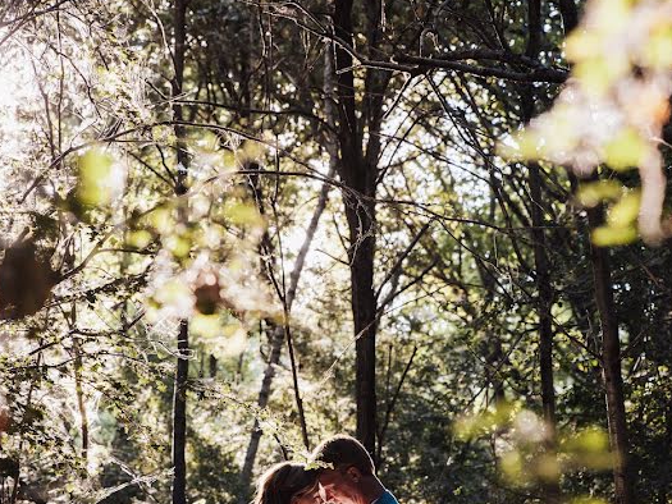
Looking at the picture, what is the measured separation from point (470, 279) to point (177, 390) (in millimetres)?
14133

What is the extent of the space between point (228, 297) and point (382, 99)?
123 inches

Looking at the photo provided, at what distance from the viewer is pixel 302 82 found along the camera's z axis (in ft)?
18.5

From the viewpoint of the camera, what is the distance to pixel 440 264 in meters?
10.1

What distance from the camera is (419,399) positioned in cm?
1233

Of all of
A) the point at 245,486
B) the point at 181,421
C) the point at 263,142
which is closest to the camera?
the point at 263,142

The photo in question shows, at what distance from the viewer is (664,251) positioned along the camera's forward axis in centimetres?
800

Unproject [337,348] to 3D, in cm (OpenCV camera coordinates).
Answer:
(2, 131, 1317)

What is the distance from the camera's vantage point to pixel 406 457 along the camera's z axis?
1144 centimetres

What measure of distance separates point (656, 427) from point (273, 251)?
11.9 ft

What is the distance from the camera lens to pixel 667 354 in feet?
27.3

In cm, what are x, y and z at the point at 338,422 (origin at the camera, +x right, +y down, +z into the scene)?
(3, 201, 1135)

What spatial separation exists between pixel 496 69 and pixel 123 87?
2.27 metres

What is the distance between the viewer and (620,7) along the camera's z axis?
760mm

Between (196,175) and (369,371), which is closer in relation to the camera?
(196,175)

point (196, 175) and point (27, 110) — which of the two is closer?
point (196, 175)

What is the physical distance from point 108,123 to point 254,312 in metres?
1.03

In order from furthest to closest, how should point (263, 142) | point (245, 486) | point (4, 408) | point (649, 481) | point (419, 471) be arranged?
point (245, 486) > point (419, 471) > point (649, 481) > point (4, 408) > point (263, 142)

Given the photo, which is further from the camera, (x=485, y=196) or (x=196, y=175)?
(x=485, y=196)

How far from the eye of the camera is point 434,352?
12.9 meters

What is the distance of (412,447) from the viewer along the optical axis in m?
11.3

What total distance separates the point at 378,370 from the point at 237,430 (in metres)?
4.77

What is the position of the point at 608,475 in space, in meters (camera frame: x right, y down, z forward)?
(2.17, 1.78, 7.71)
